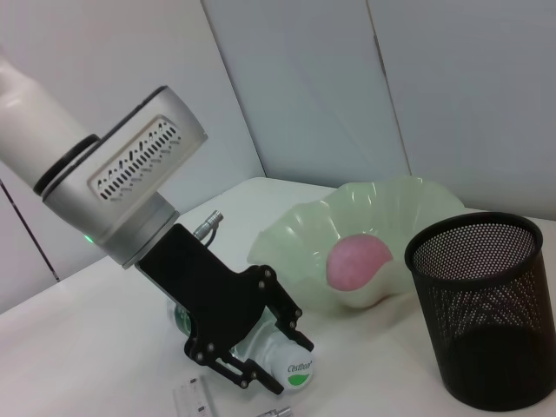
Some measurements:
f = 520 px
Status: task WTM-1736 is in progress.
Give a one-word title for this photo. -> Robotics
Give an estimate of the distance between the peach seen at (356, 261) and the pale green fruit plate seen at (408, 204). -> Straight line: 5.5 inches.
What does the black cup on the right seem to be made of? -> Black metal mesh
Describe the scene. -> A white and silver robot arm with a black gripper reaches down over a white table, near a small white container with a green mark. Behind it is a pale green scalloped bowl with a pink, peach-like object in it, and a black mesh cup stands on the right. Plain light grey panels form the background.
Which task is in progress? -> The task in progress is WTM-1736.
Camera distance of the pale green fruit plate seen at (408, 204)? -> About 22.8 inches.
Give the depth of the point seen at (282, 358) relative to the camera. -> 15.8 inches or so.
